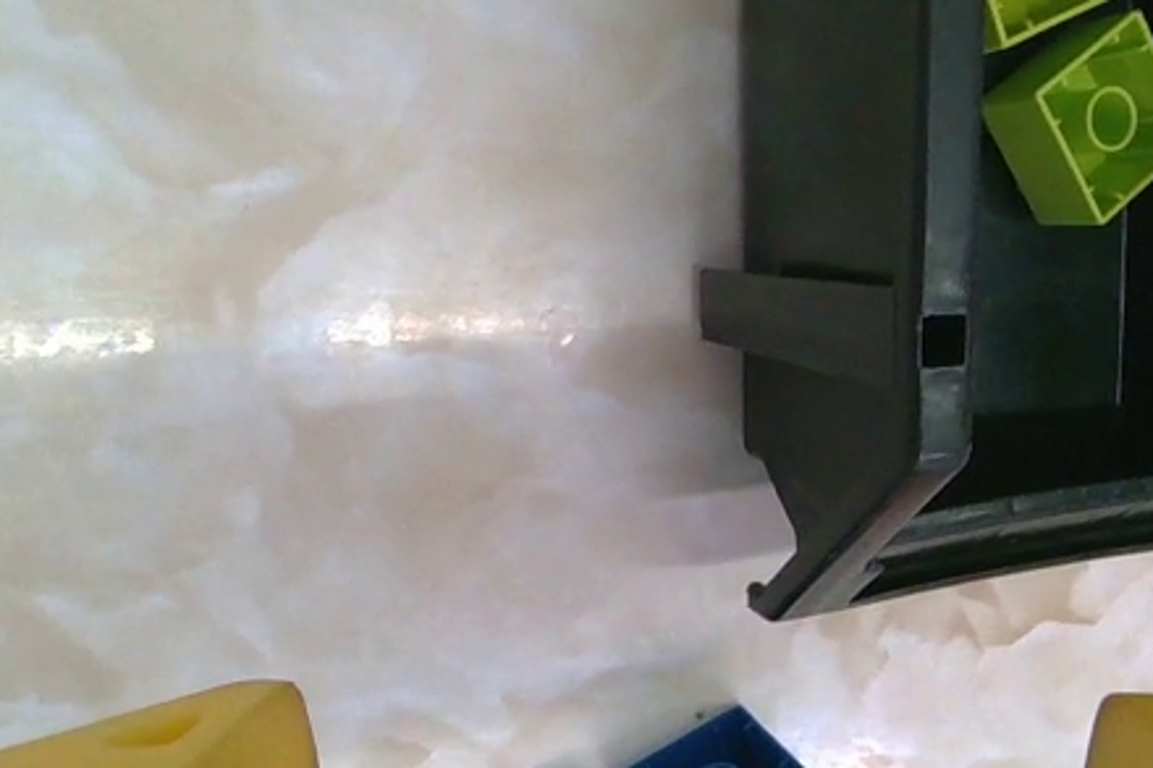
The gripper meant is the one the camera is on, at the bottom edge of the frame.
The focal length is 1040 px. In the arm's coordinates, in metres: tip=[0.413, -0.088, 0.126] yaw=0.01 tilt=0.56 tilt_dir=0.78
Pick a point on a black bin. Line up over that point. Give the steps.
Black bin: pixel (855, 124)
Where the gripper would land: (462, 503)
Error right in the picture ≈ 0.049 m
Error up in the picture ≈ 0.066 m
Picture right, in the arm's axes = (cos(yaw), sin(yaw)) = (cos(0.01), sin(0.01)) = (1.000, 0.010)
Picture up, in the arm's axes = (-sin(yaw), cos(yaw)) = (-0.010, 1.000)
Move = error right * picture right + error up * picture up = 0.049 * (1.000, 0.010) + 0.066 * (-0.010, 1.000) = (0.048, 0.066) m
Goal = tip + move = (0.413, -0.088) + (0.048, 0.066) = (0.461, -0.022) m
Length of the move = sqrt(0.048^2 + 0.066^2) = 0.082 m
Lined up to begin with (within 0.02 m)? 0.082 >= 0.02, so no
